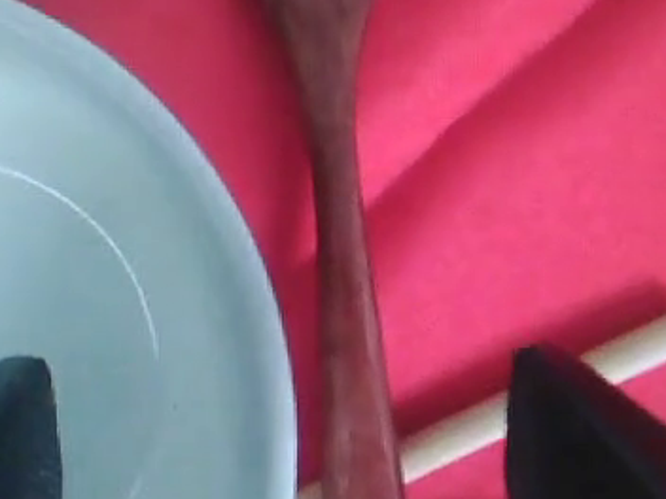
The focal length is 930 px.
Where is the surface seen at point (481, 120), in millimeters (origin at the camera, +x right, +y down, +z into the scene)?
(28, -24, 174)

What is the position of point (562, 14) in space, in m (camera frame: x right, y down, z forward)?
(0.042, -0.044, 0.173)

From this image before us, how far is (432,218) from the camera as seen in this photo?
175 mm

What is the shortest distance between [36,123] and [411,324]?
0.251 ft

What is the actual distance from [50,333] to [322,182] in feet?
0.189

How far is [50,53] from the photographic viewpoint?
123 mm

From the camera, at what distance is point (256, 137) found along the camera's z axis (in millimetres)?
173

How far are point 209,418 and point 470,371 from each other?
49mm

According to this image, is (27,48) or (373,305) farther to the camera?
(373,305)

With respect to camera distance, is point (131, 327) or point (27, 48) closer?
point (27, 48)

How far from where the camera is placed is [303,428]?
0.569ft

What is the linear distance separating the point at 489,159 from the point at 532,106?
13mm

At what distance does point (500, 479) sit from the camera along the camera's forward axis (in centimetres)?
9.4

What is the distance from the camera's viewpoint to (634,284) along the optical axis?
0.176 meters

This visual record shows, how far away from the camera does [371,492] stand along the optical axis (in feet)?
0.549

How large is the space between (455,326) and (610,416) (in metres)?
0.077

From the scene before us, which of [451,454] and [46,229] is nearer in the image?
[451,454]

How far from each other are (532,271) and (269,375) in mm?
69

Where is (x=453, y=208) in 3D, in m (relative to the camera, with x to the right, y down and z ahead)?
(0.022, -0.008, 0.175)

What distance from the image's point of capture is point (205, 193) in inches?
4.92

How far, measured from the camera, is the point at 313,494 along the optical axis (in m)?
0.172
